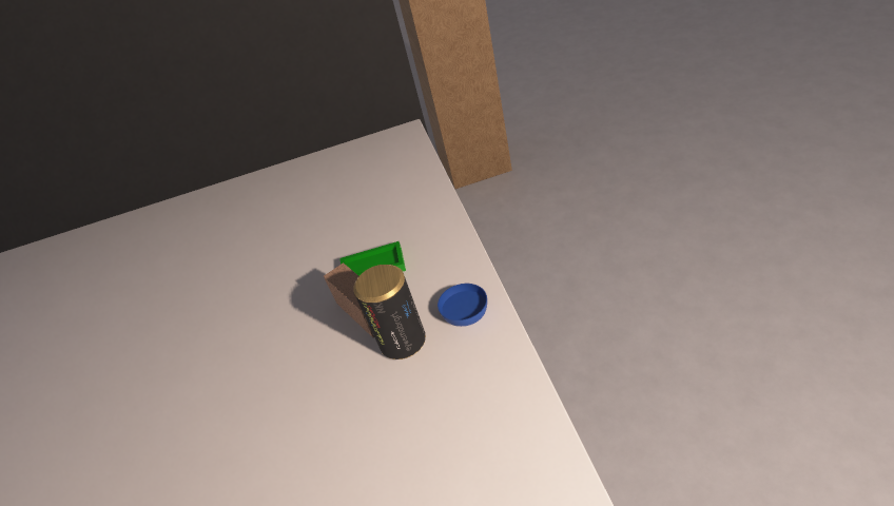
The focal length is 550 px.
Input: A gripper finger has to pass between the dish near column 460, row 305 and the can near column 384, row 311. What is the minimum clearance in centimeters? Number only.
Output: 3.0
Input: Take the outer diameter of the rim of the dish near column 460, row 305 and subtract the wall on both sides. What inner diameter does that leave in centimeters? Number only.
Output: 6.9
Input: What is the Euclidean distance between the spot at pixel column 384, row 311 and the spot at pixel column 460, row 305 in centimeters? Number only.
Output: 14.8
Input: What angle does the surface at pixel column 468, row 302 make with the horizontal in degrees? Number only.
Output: 0
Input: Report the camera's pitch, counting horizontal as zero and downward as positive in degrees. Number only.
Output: 40
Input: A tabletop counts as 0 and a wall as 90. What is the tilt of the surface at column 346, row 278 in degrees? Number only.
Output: 0
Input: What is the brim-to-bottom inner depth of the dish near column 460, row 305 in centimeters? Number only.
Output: 1.3
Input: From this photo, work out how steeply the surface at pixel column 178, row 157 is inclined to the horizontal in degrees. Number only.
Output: 90
